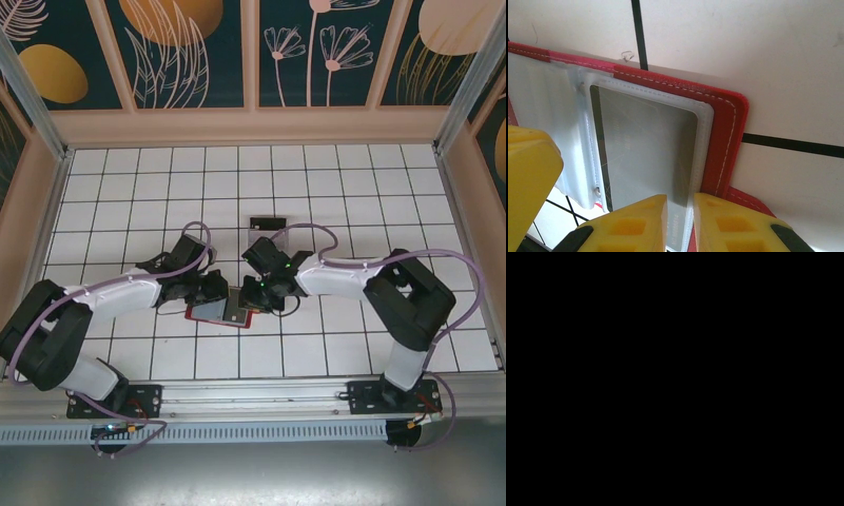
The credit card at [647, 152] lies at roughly 9.3 cm from the camera.
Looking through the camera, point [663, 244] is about 7.8 cm away.
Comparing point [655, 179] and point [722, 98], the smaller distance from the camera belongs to point [722, 98].
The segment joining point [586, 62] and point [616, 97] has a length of 2.6 cm.
